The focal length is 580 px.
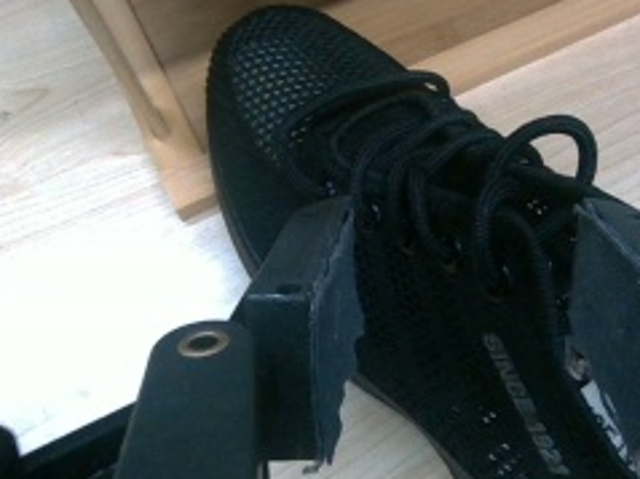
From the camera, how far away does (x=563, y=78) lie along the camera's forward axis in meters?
0.273

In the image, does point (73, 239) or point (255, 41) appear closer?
point (255, 41)

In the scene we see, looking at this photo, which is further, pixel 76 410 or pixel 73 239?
pixel 73 239

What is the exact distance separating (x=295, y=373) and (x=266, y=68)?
0.156 m

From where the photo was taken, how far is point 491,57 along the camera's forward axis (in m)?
0.275

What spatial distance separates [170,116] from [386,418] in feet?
0.536

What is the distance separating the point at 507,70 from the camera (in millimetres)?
276

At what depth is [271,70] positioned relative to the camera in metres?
0.211

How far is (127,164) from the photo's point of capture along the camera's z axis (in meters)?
0.278

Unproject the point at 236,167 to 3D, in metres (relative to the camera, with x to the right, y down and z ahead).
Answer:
(-0.029, -0.026, 0.216)

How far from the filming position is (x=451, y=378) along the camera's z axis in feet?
0.532

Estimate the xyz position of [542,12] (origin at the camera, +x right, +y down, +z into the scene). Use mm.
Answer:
(115, -118, 285)

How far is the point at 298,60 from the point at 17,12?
7.54 inches

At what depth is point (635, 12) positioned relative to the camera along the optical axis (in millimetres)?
285

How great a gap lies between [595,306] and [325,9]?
25.1 cm

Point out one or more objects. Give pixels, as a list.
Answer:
- black mesh shoe [448, 309]

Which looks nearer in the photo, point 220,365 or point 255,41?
point 220,365

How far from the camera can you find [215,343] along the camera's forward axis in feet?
0.246
